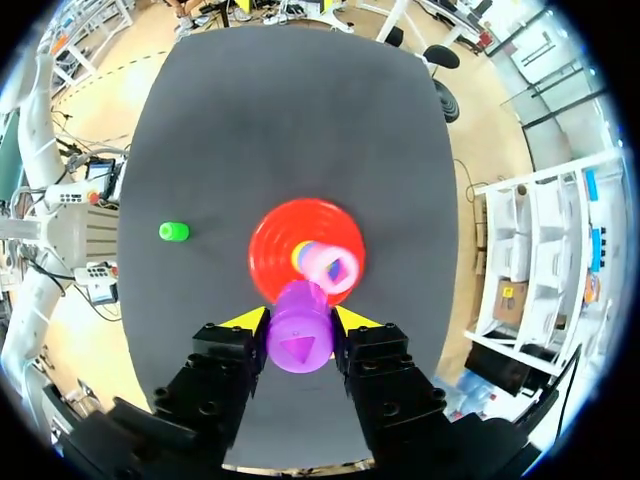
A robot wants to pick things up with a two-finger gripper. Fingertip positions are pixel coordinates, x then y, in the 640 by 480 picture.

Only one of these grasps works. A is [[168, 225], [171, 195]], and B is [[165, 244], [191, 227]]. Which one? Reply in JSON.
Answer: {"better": "B", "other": "finger_hits_object"}

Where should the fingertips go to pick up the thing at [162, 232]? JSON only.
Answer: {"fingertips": [[175, 246], [178, 215]]}

